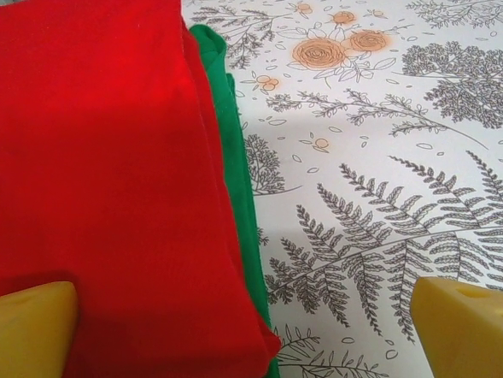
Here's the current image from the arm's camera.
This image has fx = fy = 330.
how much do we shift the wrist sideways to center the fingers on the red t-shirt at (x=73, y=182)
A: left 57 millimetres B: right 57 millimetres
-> A
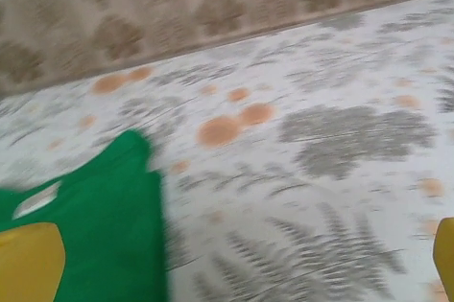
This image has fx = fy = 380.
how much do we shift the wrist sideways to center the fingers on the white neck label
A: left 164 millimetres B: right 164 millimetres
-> A
